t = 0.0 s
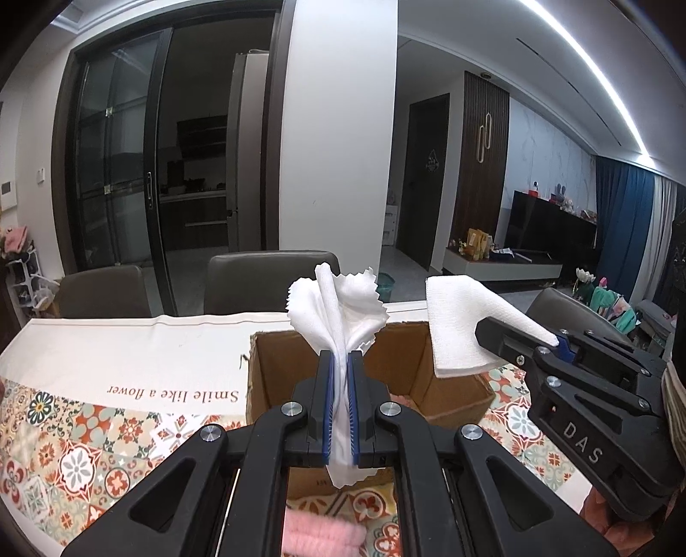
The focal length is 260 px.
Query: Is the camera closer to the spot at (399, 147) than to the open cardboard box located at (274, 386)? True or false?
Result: False.
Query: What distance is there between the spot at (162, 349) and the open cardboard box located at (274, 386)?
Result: ~30.7 centimetres.
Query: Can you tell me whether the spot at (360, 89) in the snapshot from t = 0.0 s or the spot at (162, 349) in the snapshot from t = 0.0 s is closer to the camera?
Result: The spot at (162, 349) in the snapshot from t = 0.0 s.
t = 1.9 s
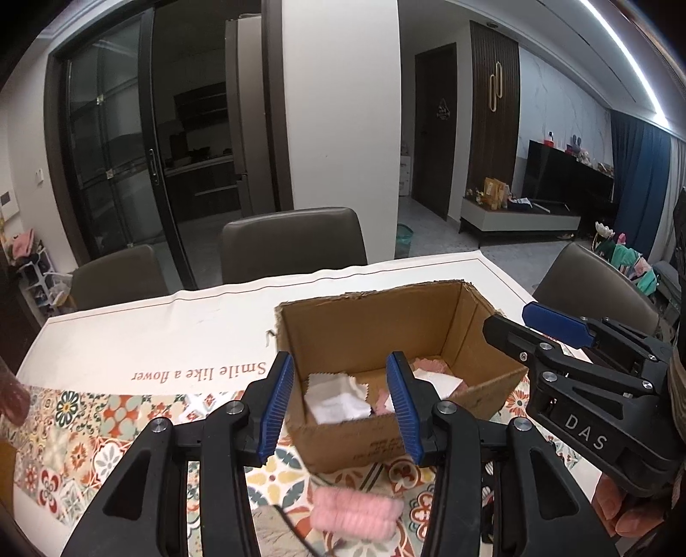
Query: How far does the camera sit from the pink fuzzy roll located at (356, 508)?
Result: ~19.1 centimetres.
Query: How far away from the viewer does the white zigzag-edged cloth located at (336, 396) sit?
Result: ~32.5 centimetres.
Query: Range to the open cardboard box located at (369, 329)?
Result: ~32.3 centimetres.
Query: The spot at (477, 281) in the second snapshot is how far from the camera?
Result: ~57.1 centimetres.
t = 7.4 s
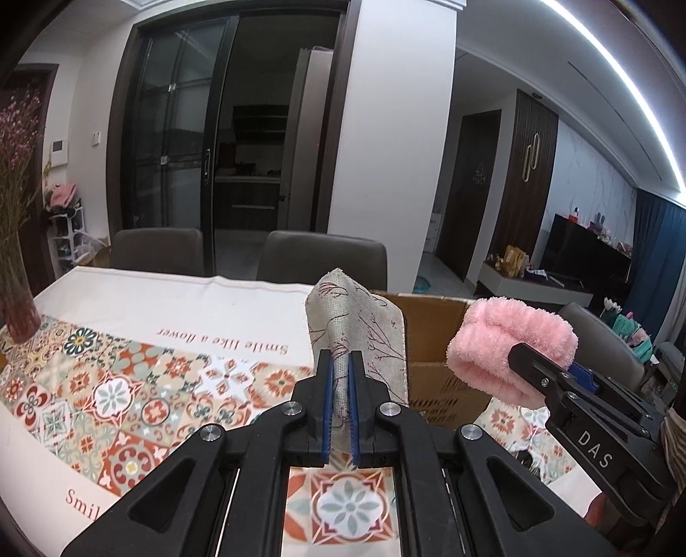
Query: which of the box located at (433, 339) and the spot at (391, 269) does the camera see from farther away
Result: The spot at (391, 269).
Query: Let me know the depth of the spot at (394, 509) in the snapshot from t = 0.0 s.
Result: ~23.0 centimetres.
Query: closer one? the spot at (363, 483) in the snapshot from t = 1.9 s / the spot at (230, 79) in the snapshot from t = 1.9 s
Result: The spot at (363, 483) in the snapshot from t = 1.9 s.
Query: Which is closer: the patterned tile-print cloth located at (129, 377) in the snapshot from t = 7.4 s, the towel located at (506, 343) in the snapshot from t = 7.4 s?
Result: The towel.
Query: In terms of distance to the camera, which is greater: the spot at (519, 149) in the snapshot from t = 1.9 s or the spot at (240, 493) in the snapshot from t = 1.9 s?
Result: The spot at (519, 149) in the snapshot from t = 1.9 s.
